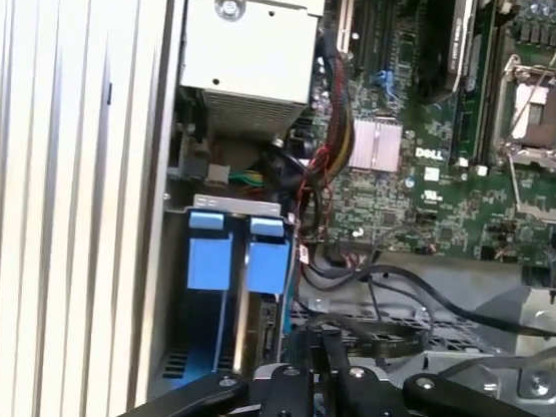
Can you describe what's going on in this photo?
A robot gripper is reaching into an opened Dell computer. Inside are a green circuit board, a metal box with bundled wires coming from it, and a bay with blue plastic parts. Black cables run across the lower right, and a ribbed metal surface lies to the left.
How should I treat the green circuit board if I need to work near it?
Cut the power, ground yourself against static, and avoid pressing on or scraping its components.
Determine whether the surface at (327, 71) is located at a distance greater than 8 inches from the camera.
yep
Do you think the surface at (378, 381) or the disk at (209, 264) is closer to the camera?
surface at (378, 381)
Please estimate how far the disk at (209, 264) lies from the surface at (353, 415). Answer in inches. Digits only.
5
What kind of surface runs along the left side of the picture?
A ribbed, silvery metal surface
